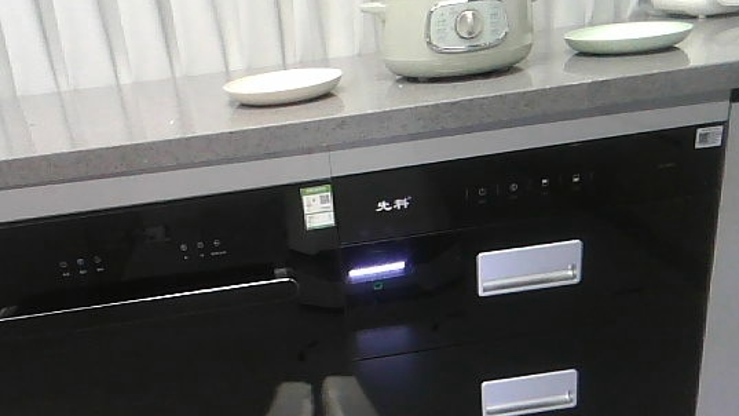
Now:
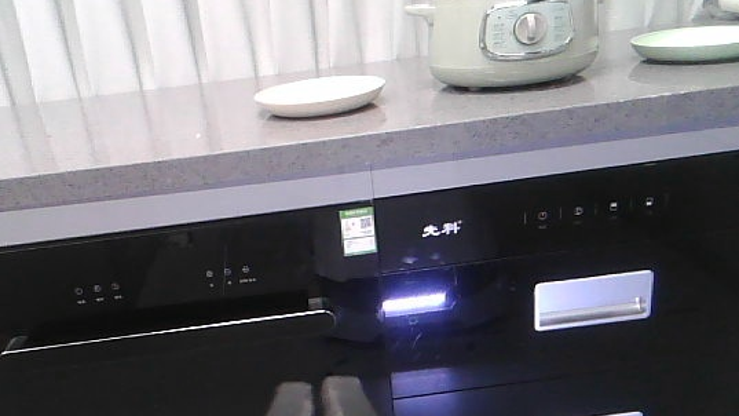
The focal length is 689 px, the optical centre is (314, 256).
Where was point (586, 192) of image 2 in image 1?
[521, 169]
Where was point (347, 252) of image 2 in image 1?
[308, 226]
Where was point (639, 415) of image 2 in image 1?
[574, 372]
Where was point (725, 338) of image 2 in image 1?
[649, 300]
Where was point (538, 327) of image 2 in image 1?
[481, 292]
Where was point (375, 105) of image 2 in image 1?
[333, 94]
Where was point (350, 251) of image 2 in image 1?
[311, 225]
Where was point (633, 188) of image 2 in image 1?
[562, 165]
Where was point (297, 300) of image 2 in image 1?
[264, 270]
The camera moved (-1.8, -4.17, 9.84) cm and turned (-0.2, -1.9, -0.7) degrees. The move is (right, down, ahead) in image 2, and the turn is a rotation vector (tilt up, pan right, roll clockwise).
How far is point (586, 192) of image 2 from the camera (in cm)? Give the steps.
In image 1: (521, 169)
Lens distortion: small
Without the rotation = (521, 169) rotated by (0.2, 1.9, 0.7) degrees = (547, 168)
Parallax in x = 547 − 586 = -39 px
Pixels from centre = 547 − 314 = 233 px
Depth = (focal length × move right − pixels from centre × move ahead) ÷ parallax = (689 × (-1.8) − 233 × 9.84) ÷ (-39) = (-1240.2 − 2292.72) ÷ (-39) = -3532.92 ÷ (-39) = 90.6 cm
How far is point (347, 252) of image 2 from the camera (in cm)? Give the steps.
In image 1: (308, 226)
Lens distortion: small
Without the rotation = (308, 226) rotated by (0.2, 1.9, 0.7) degrees = (331, 224)
Parallax in y = 224 − 252 = -28 px
Pixels from centre = 224 − 256 = -32 px
Depth = (focal length × move down − pixels from centre × move ahead) ÷ parallax = (689 × (-4.17) − (-32) × 9.84) ÷ (-28) = (-2873.13 − (-314.88)) ÷ (-28) = -2558.25 ÷ (-28) = 91.4 cm
